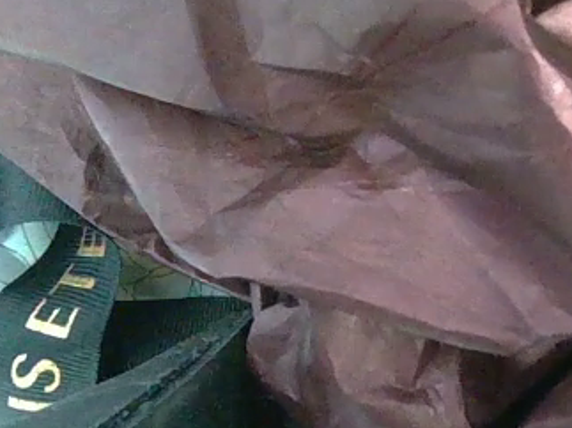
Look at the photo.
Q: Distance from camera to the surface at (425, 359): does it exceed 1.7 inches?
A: yep
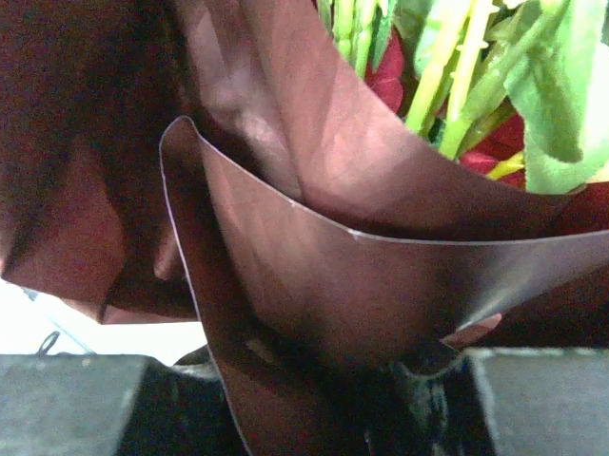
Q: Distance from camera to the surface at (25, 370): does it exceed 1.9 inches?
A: nope
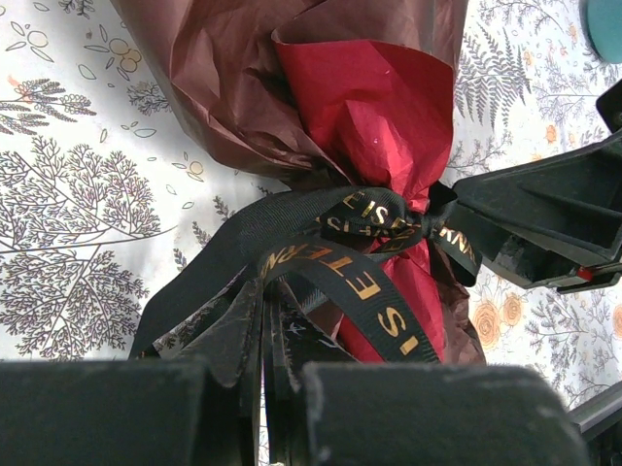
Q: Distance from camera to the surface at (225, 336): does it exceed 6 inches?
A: nope
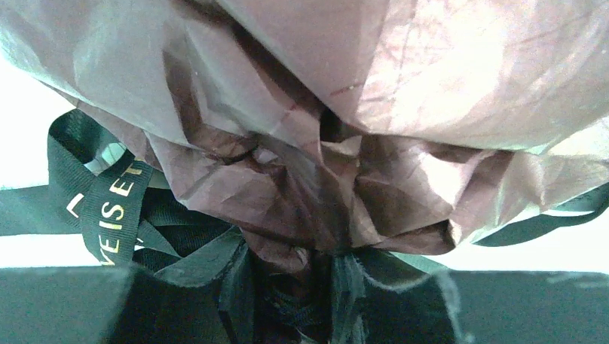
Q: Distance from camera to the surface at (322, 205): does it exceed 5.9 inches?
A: nope
